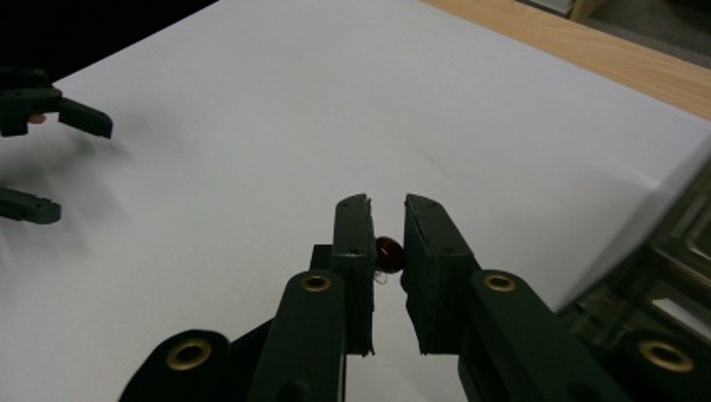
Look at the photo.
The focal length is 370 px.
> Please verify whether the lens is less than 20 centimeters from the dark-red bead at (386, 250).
yep
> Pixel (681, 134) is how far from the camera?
28.7 centimeters
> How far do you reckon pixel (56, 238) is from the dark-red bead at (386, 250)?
31.3 centimeters
